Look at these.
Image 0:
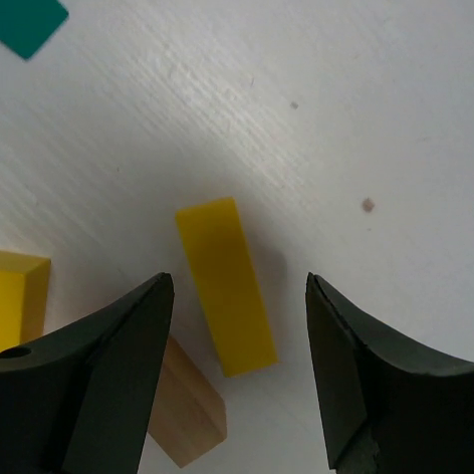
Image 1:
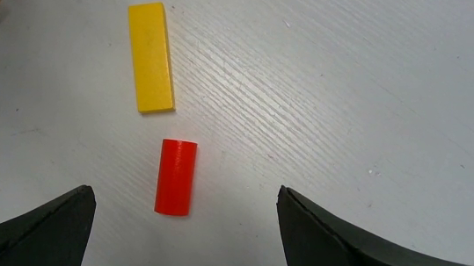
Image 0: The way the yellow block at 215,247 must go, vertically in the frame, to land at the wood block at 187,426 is down.
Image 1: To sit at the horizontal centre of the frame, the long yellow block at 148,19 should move right.
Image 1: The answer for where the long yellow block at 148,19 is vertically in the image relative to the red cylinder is up.
